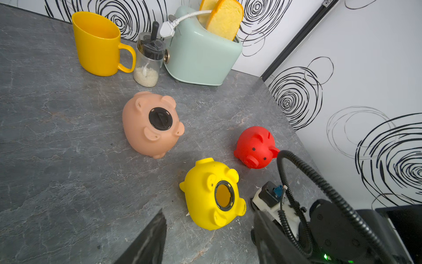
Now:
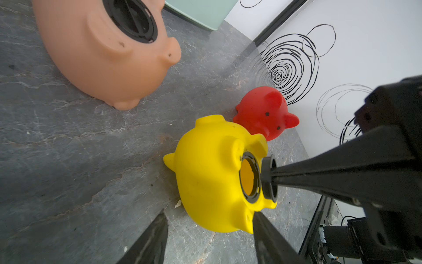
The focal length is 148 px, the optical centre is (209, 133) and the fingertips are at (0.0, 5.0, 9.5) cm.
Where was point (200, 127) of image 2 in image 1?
[197, 166]
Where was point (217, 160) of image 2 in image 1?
[201, 186]
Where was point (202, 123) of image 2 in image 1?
[198, 164]
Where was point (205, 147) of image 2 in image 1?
[195, 179]
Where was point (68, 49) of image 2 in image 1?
[135, 139]
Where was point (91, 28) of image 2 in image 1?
[145, 134]
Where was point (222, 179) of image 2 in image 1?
[203, 196]
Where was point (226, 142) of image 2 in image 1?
[205, 176]
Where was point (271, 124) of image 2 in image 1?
[258, 156]
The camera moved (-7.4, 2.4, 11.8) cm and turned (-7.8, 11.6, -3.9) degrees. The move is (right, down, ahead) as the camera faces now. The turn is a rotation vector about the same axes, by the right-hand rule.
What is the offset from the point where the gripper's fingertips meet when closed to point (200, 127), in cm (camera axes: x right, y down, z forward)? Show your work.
In image 1: (197, 166)
Lens distortion: small
With the camera's turn undone = (197, 166) rotated by (7.8, -11.6, 3.9) degrees = (165, 144)
Shift in x = 165 − 200 = -35 px
Pixels from centre = 165 − 209 = -44 px
Depth = (focal length × move right − pixels from centre × move ahead) / shift = (148 × (-7.4) − (-44) × 11.8) / (-35) = (-1095.2 − (-519.2)) / (-35) = -576 / (-35) = 16.5 cm
Right of the camera = (x − centre x) × depth / focal length = (200 − 209) × 16.5 / 148 = -1.0 cm
Down from the camera = (y − centre y) × depth / focal length = (127 − 133) × 16.5 / 148 = -0.7 cm
From the fingertips = (right, down, depth) − fingertips = (-1.0, -0.7, 16.5) − (0.0, 5.0, 9.5) = (-1.0, -5.7, 7.0) cm
Is that point where the fingertips would close? no
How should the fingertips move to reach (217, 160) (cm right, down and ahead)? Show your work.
In image 1: (201, 186)
Lens distortion: small
With the camera's turn undone = (201, 186) rotated by (7.8, -11.6, 3.9) degrees = (168, 164)
Shift in x = 168 − 217 = -49 px
Pixels from centre = 168 − 209 = -41 px
Depth = (focal length × move right − pixels from centre × move ahead) / shift = (148 × (-7.4) − (-41) × 11.8) / (-49) = (-1095.2 − (-483.8)) / (-49) = -611.4 / (-49) = 12.5 cm
Right of the camera ≈ 0.7 cm
Down from the camera ≈ 2.1 cm
From the fingertips = (right, down, depth) − fingertips = (0.7, 2.1, 12.5) − (0.0, 5.0, 9.5) = (0.7, -2.9, 3.0) cm
Is that point where the fingertips would close? no
